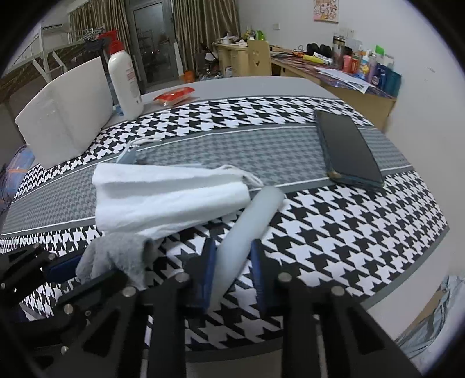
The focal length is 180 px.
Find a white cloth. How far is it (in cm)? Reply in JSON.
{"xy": [152, 201], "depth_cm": 11.6}
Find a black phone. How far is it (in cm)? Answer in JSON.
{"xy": [351, 163], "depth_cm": 16.7}
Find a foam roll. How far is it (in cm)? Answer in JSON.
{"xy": [252, 223], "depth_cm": 13.3}
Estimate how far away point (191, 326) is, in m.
0.097
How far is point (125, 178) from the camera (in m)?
0.107
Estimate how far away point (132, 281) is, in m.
0.095
